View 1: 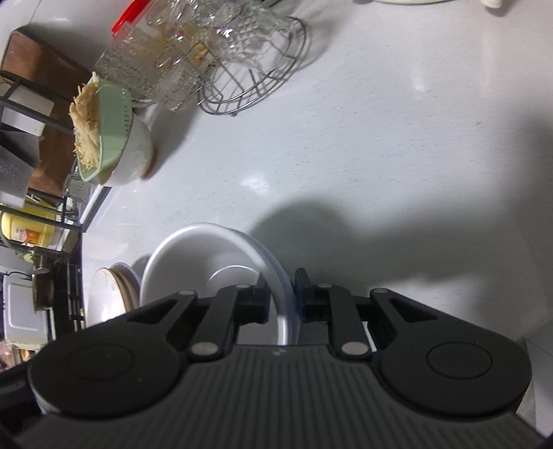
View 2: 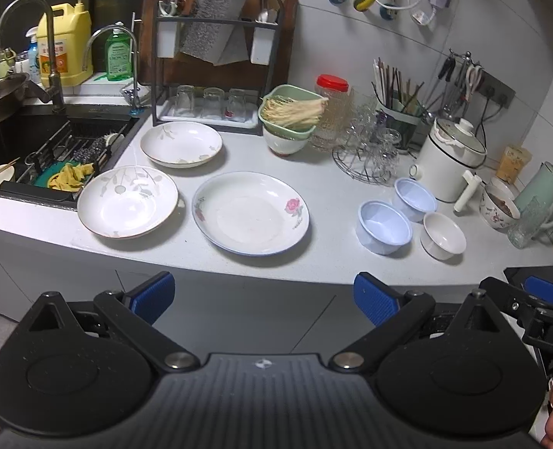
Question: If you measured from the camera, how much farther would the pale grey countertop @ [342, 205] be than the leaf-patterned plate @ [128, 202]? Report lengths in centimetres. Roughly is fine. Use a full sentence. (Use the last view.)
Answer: The depth offset of the pale grey countertop @ [342, 205] relative to the leaf-patterned plate @ [128, 202] is 12 centimetres.

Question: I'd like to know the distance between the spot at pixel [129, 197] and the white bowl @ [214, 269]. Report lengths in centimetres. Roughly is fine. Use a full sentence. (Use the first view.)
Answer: distance from the spot at pixel [129, 197] to the white bowl @ [214, 269] is roughly 29 centimetres

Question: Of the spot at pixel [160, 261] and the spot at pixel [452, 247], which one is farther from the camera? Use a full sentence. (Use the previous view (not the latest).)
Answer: Between the spot at pixel [452, 247] and the spot at pixel [160, 261], the more distant from the lens is the spot at pixel [160, 261].

